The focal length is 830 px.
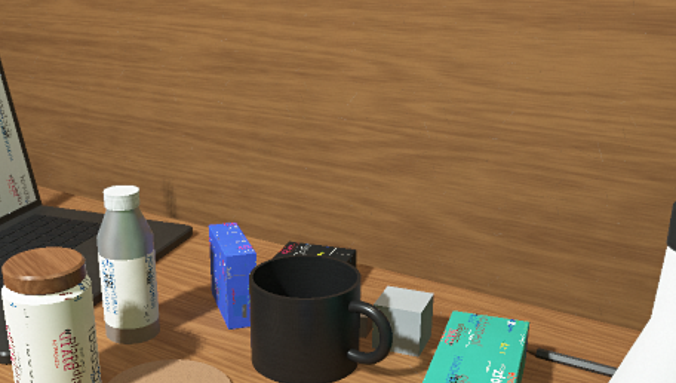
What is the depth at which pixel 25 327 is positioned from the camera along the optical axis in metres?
0.575

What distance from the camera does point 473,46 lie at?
104.4 cm

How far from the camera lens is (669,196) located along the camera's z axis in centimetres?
97.3

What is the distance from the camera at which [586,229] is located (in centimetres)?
103.1

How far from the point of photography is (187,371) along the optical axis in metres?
0.660

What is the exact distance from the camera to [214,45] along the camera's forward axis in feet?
4.094

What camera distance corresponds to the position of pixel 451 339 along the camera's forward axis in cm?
65.1
